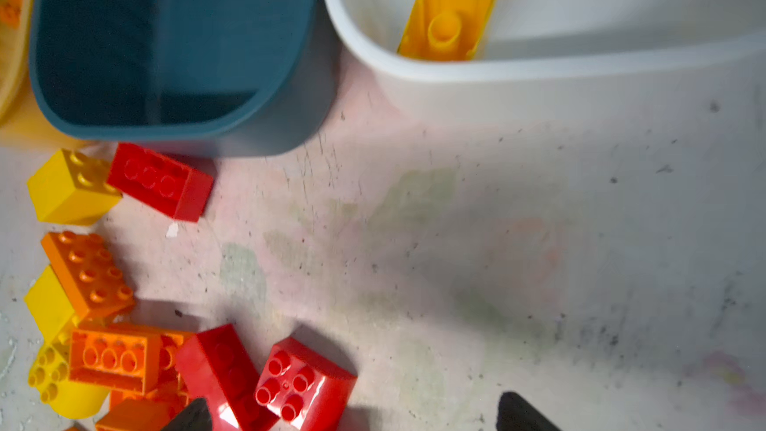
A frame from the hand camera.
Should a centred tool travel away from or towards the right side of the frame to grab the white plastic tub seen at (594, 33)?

towards

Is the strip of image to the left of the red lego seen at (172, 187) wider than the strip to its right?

no

